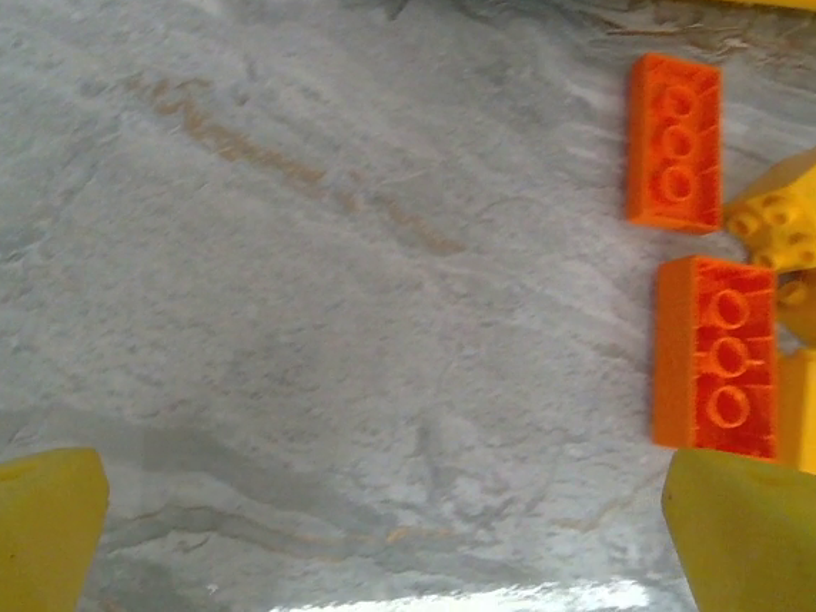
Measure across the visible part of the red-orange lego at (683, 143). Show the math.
Real span ≈ 3.3 cm
Endpoints: (630, 142), (720, 144)
Span in pixels = √((720 − 630)² + (144 − 142)²) = 90 px
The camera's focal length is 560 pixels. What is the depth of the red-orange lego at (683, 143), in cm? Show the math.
Distance = focal length × real span ÷ span in pixels = 560 × 3.3 ÷ 90 = 20.5 cm
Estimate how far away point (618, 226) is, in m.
0.207
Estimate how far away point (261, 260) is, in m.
0.182
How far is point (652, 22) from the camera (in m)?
0.225
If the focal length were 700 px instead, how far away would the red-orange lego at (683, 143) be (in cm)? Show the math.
Distance = focal length × real span ÷ span in pixels = 700 × 3.3 ÷ 90 = 25.7 cm
